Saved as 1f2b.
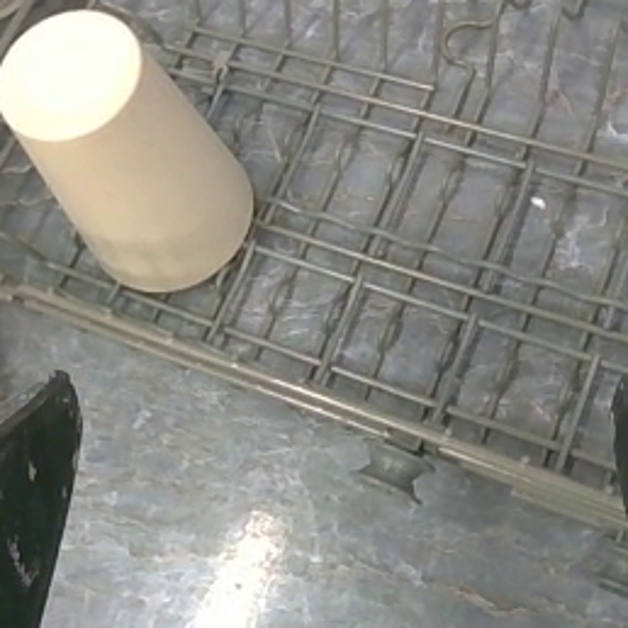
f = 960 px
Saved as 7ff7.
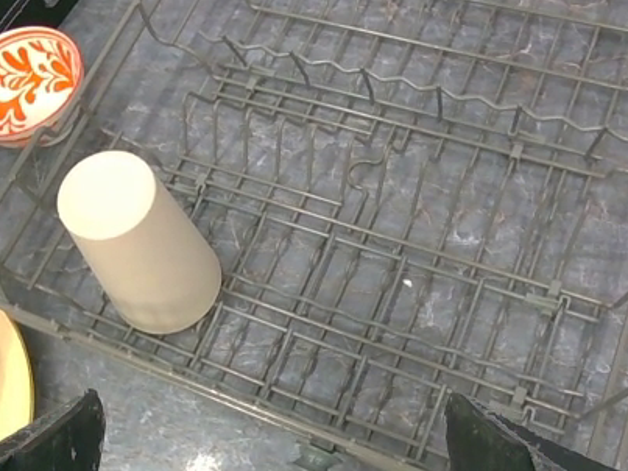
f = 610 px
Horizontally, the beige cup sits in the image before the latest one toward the left.
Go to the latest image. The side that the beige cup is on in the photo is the left.
